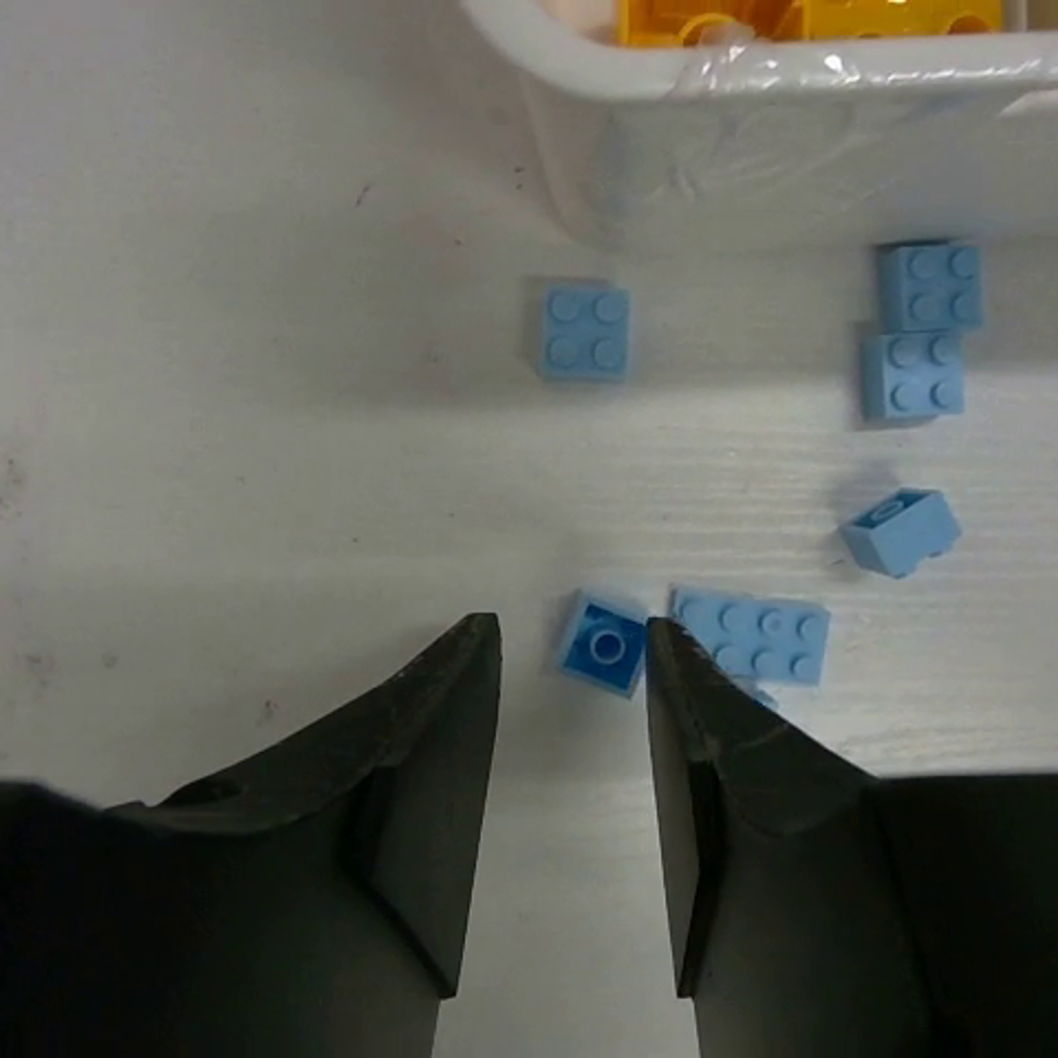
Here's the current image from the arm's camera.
Which way the small blue lego at <909, 527> moves to reach the light-blue lego at <585, 318>, left or right in the image: left.
The vertical direction in the picture that takes the small blue lego at <909, 527> to the light-blue lego at <585, 318> is up.
